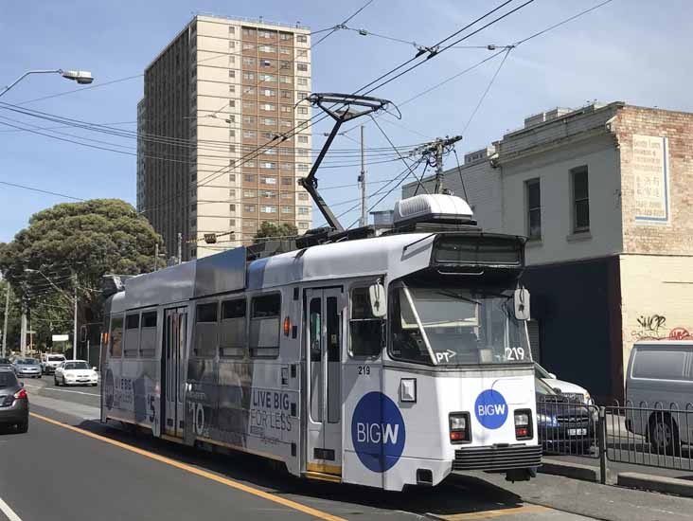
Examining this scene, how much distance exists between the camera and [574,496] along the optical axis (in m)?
9.83

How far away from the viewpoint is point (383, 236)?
32.0ft

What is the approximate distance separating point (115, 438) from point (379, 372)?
401 inches

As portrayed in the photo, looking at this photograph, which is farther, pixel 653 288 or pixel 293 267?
pixel 653 288

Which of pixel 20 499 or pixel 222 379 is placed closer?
pixel 20 499

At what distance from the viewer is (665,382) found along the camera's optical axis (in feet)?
46.0

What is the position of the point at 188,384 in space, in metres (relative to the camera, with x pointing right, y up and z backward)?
(-2.66, -2.08, -13.55)

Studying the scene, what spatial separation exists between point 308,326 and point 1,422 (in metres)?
10.7

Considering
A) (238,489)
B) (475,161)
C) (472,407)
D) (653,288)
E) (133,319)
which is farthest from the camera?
(475,161)

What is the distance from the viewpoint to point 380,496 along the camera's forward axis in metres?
9.85

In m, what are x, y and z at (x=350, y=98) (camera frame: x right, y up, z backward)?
(0.08, 3.08, -15.26)

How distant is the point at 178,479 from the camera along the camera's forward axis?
37.4 feet

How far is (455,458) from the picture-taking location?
852 centimetres

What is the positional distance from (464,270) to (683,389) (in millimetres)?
6614

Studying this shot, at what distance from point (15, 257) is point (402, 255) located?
5591cm

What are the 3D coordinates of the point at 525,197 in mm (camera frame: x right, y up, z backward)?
(5758, 2020, -25812)

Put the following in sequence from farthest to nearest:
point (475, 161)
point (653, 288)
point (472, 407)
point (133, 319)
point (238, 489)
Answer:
point (475, 161), point (653, 288), point (133, 319), point (238, 489), point (472, 407)

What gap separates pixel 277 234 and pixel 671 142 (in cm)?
4388

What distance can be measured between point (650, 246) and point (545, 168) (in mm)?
4155

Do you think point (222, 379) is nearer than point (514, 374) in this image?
No

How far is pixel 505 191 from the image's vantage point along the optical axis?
2659 centimetres

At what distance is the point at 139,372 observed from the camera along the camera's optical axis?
1617 centimetres

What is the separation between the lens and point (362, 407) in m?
9.27
